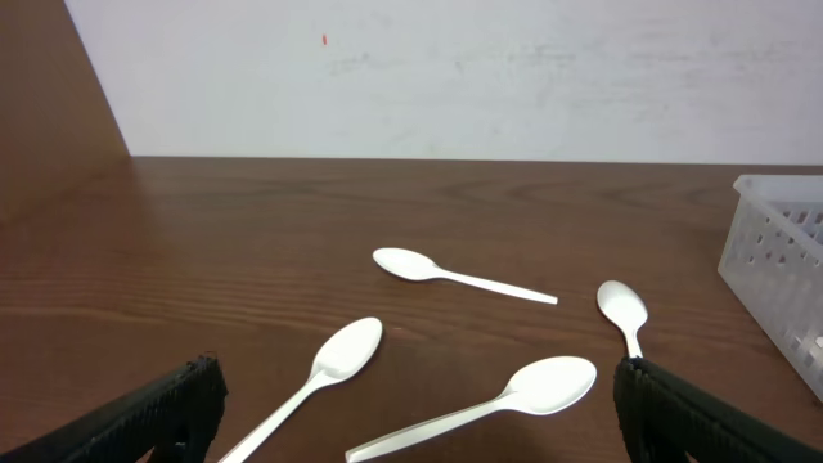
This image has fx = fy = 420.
Query: Should a centred tool travel towards or away from the left side of the frame to grab the white basket at (769, 269)?
(a) towards
(b) away from
Result: (b)
Query: To drag the white basket at (769, 269) toward the centre of the photo, which way should it be pulled, right or left?
(a) left
(b) right
Result: (a)
